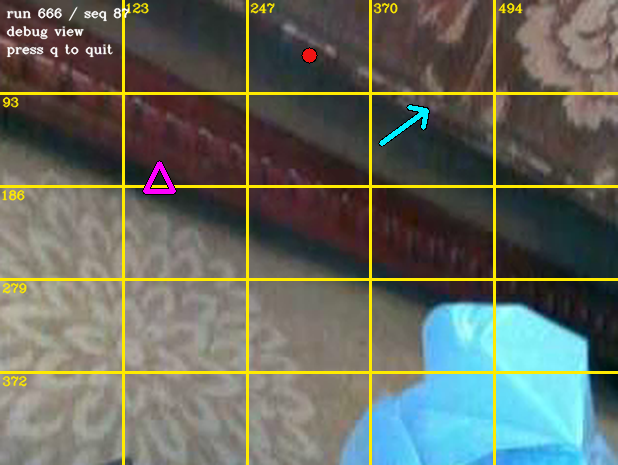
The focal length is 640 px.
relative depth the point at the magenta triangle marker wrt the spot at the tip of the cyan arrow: 168 mm
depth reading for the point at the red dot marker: 643 mm
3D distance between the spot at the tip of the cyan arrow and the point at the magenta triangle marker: 371 mm
